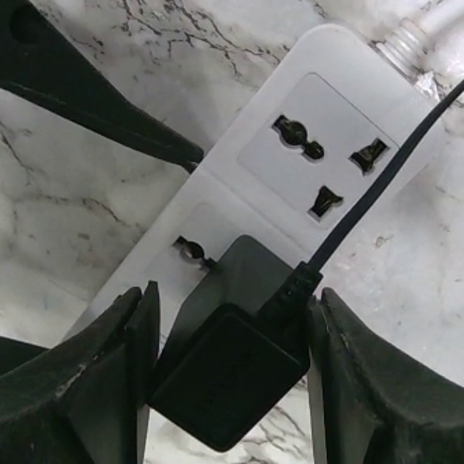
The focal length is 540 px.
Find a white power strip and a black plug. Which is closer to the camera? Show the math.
White power strip: pixel (272, 190), depth ≈ 15.6 cm
Black plug: pixel (235, 354), depth ≈ 12.0 cm
Comparison: 12.0 < 15.6
Closer: black plug
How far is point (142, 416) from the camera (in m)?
0.124
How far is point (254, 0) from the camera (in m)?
0.170
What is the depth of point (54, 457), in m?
0.071
